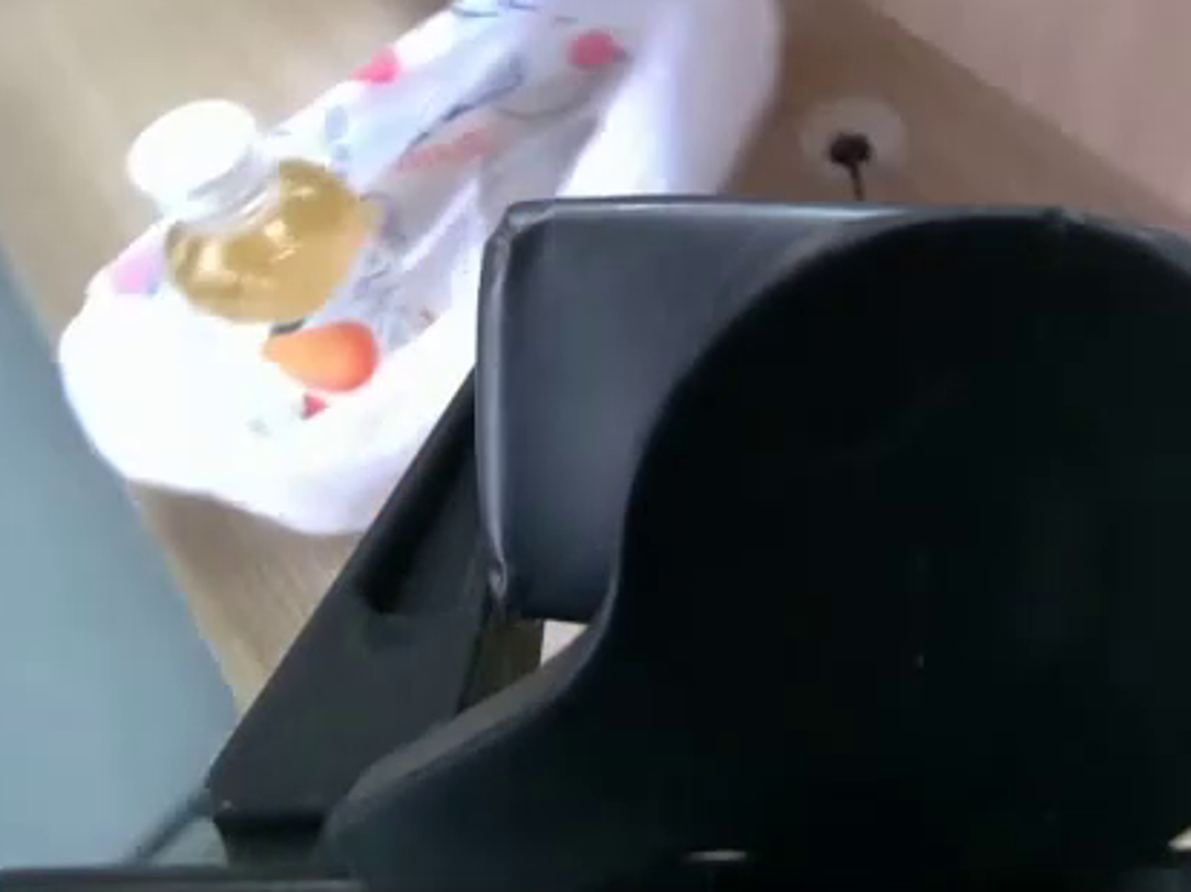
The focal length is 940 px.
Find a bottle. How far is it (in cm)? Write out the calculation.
Position in the image: (283, 263)
Edge pixels: (220, 318), (327, 169)
Span in pixels = sqrt((327 - 220)**2 + (318 - 169)**2) = 183 px
Actual span ~ 6.6 cm
Distance from the camera = focal length * actual span / span in pixels = 940 * 6.6 / 183 = 33.9 cm
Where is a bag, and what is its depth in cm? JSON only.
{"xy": [576, 87], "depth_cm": 51.1}
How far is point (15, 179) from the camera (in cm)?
55.4
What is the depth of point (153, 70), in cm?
59.8
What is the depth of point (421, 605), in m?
0.09
